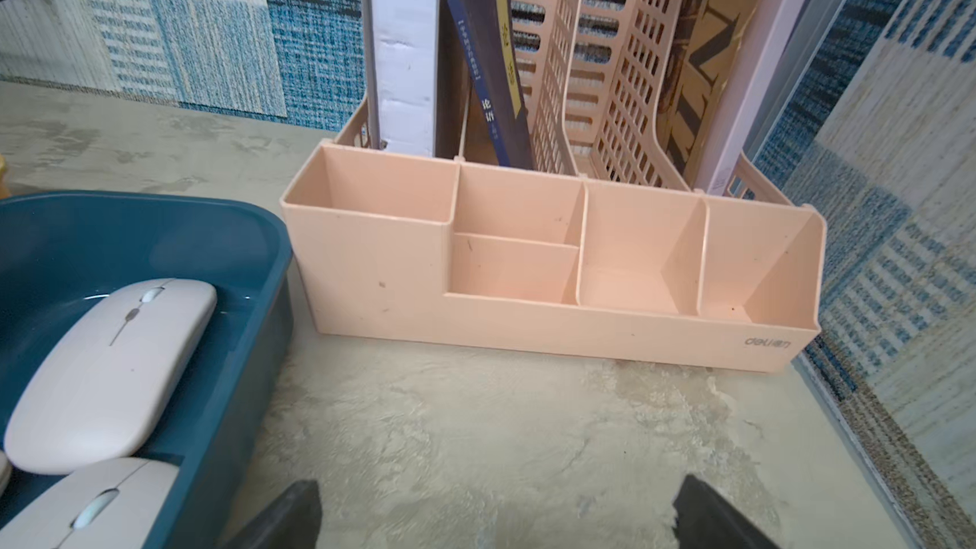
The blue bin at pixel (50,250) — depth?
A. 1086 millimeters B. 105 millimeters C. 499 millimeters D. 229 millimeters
D. 229 millimeters

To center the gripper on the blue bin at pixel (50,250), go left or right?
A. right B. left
B. left

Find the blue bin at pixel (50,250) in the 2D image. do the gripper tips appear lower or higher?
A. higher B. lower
B. lower

